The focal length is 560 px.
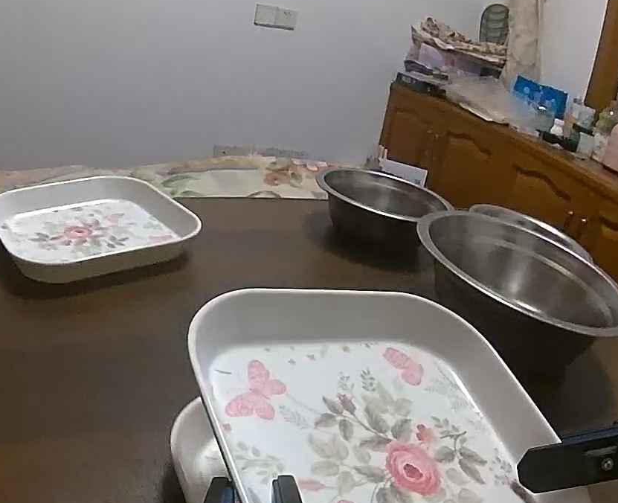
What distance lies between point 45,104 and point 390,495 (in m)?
2.10

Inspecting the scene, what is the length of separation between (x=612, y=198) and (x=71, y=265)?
58.42 inches

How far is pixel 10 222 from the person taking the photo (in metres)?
0.41

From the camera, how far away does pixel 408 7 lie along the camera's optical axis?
2281 mm

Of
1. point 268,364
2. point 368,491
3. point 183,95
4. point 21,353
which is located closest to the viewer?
point 368,491

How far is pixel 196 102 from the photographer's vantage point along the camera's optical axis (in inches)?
84.11

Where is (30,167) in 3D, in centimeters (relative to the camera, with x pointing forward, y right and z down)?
(195.1, -106.4, -37.1)

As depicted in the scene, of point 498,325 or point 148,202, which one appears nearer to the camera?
point 498,325

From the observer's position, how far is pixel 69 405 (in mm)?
241

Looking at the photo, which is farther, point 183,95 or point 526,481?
point 183,95

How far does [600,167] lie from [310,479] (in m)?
1.82

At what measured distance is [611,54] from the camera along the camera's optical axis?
5.861 feet

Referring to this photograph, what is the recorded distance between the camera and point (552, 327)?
0.30 m

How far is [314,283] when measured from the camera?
16.02 inches

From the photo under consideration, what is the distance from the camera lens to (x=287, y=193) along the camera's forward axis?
1380mm

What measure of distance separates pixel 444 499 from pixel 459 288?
0.552 feet

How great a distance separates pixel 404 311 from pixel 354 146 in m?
2.33

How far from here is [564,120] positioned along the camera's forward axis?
196.6cm

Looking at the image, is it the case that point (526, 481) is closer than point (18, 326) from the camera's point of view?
Yes

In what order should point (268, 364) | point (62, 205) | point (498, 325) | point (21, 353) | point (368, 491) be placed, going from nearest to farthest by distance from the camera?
point (368, 491) → point (268, 364) → point (21, 353) → point (498, 325) → point (62, 205)

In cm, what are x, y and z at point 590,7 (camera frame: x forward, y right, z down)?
(183.5, 111.6, -102.1)

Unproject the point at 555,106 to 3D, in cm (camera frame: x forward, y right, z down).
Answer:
(193.5, 94.7, -59.2)

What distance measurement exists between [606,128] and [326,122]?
117.9cm
